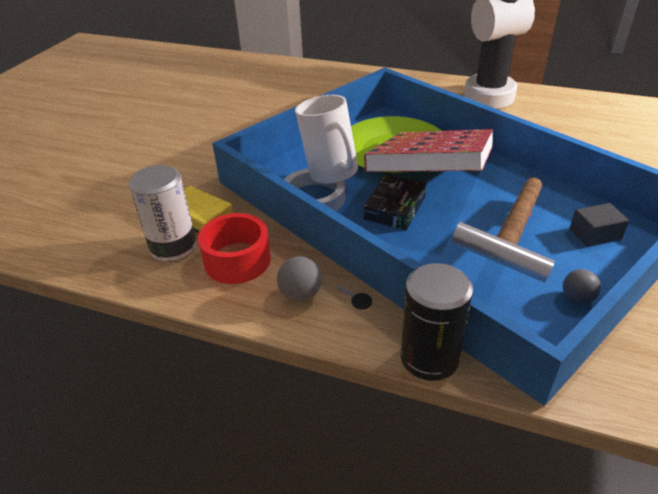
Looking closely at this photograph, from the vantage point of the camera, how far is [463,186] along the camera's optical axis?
2.949 ft

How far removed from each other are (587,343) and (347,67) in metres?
0.880

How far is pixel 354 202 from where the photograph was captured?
2.874 feet

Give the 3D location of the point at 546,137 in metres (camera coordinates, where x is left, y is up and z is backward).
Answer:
(-0.342, 0.172, -0.883)

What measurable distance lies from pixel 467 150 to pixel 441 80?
52.4 centimetres

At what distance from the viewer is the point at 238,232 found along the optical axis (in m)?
0.800

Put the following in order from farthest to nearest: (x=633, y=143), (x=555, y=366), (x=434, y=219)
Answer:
(x=633, y=143) > (x=434, y=219) > (x=555, y=366)

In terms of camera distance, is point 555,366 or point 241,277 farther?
point 241,277

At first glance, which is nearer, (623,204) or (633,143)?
(623,204)

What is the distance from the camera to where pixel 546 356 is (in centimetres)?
55.6

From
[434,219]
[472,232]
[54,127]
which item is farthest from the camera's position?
[54,127]

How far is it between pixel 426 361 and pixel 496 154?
0.502 m

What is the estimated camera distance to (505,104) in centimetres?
109.6

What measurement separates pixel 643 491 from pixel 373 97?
0.998 m

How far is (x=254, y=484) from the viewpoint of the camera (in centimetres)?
122.8

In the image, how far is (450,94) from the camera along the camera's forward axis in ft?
3.248

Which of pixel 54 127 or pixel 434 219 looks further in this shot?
pixel 54 127

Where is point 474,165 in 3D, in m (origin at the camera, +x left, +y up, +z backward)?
(-0.191, 0.106, -0.735)

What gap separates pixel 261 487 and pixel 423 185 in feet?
2.534

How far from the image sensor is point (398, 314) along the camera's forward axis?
69.8 cm

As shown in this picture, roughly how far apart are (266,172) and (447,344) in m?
0.381

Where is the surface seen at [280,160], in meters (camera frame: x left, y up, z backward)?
(0.085, 0.151, -0.977)

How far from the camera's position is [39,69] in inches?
52.11
